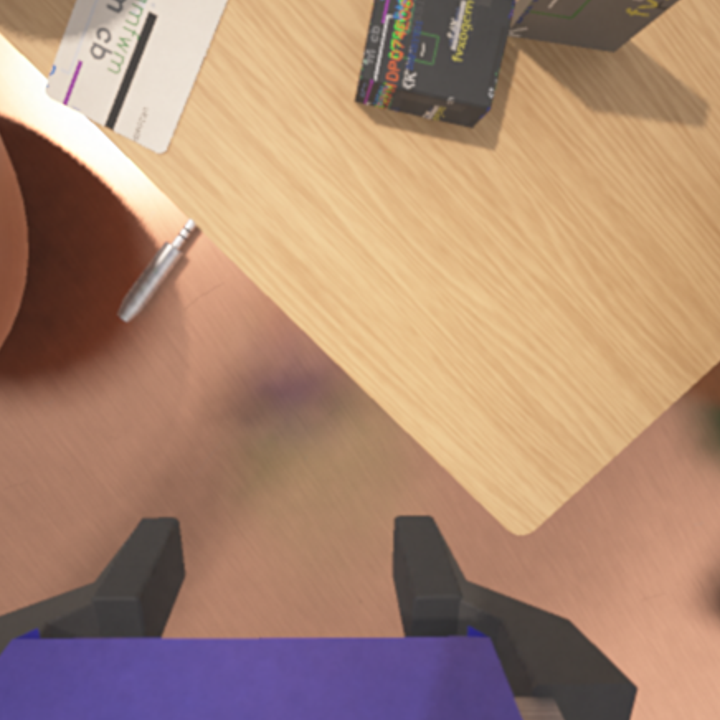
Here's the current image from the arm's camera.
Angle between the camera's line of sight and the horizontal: 80°
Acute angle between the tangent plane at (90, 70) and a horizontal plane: 0°
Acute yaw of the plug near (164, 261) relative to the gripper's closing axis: 51°
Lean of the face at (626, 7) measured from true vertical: 0°
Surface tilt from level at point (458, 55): 0°
